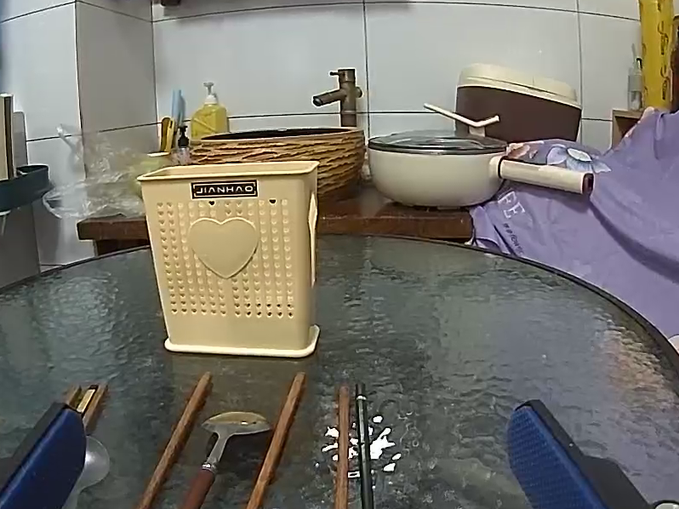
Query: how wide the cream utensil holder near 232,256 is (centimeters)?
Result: 13.4
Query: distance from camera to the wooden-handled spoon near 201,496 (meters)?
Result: 0.254
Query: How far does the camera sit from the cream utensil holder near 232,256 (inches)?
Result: 16.5
